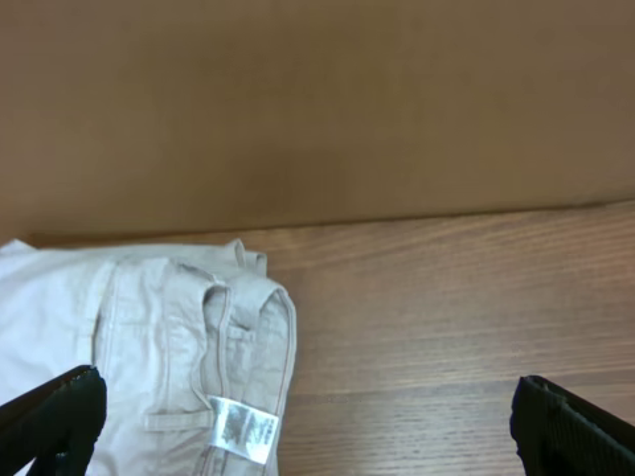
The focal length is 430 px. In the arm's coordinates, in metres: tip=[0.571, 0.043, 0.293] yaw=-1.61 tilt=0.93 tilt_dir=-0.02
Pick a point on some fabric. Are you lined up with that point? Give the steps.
Fabric: at (167, 312)
Spot straight below the gripper: (319, 442)
Error right in the picture ≈ -0.120 m
Error up in the picture ≈ 0.090 m
Picture right, in the arm's axes = (cos(yaw), sin(yaw)) = (cos(-1.61), sin(-1.61)) = (-0.039, -0.999)
Picture up, in the arm's axes = (-sin(yaw), cos(yaw)) = (0.999, -0.039)
Move = error right · picture right + error up · picture up = -0.120 · (-0.039, -0.999) + 0.090 · (0.999, -0.039) = (0.095, 0.116) m
Goal = tip + move = (0.571, 0.043) + (0.095, 0.116) = (0.666, 0.159) m
Length of the move = √(0.095² + 0.116²) = 0.150 m
Lined up (within 0.02 m)? 0.150 ≥ 0.02, so no
